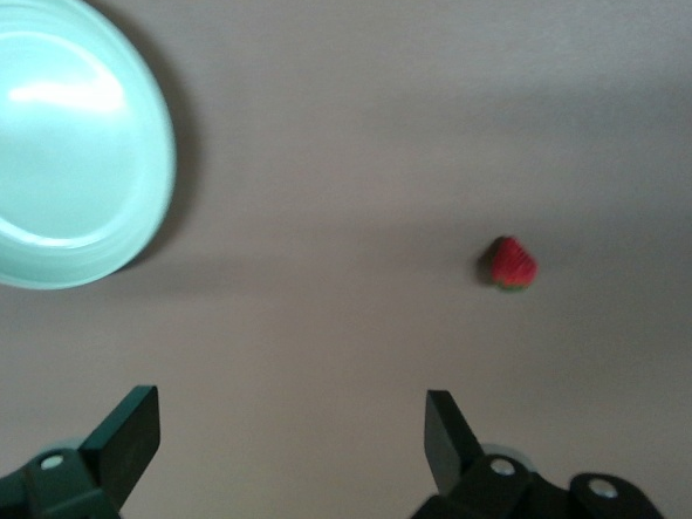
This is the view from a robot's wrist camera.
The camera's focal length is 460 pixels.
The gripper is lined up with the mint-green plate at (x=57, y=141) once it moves 17 cm left and 12 cm up.
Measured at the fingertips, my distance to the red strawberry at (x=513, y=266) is 21 cm.
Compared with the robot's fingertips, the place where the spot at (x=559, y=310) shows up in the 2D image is higher.
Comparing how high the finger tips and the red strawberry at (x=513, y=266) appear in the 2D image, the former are lower.
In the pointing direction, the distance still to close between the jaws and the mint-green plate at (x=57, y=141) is 15 cm.
